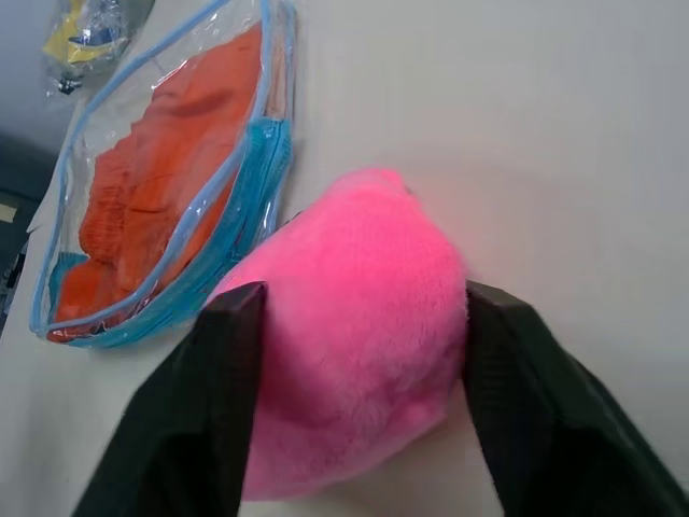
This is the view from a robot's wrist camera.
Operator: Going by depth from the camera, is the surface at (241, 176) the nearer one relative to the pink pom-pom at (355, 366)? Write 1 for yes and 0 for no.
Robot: 0
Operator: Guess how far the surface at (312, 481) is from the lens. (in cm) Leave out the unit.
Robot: 9.2
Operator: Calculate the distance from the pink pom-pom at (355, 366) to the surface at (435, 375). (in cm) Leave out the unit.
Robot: 1.7
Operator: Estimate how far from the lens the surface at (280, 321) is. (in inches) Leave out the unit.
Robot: 3.5
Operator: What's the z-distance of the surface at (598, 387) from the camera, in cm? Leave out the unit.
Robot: 6.4
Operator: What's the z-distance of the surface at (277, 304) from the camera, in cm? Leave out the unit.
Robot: 9.0
